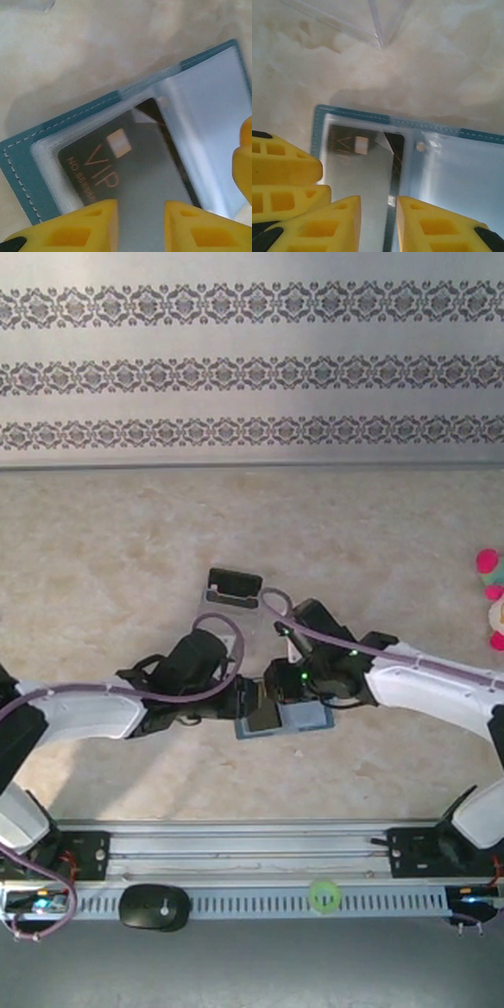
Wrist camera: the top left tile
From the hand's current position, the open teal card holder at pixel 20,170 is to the left.
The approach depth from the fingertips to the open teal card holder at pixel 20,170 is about 0.8 cm.
